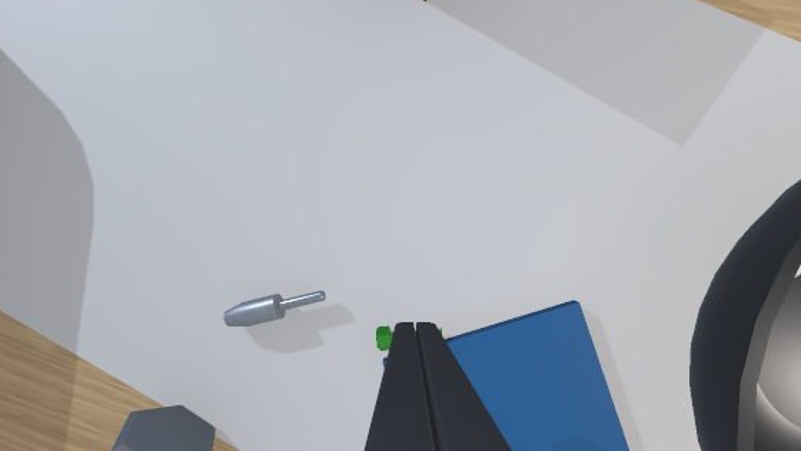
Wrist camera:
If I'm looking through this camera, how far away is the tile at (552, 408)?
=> Approximately 11.9 centimeters
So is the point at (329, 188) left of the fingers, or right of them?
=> Left
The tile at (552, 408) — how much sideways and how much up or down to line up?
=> Right by 5.1 centimeters and down by 3.9 centimeters
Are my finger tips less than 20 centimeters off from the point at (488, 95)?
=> Yep
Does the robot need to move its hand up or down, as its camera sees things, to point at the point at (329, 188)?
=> Up
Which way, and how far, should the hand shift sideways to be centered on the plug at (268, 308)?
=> Left by 5.1 centimeters
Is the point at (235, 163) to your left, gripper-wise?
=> Yep
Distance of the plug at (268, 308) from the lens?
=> Approximately 12.5 centimeters
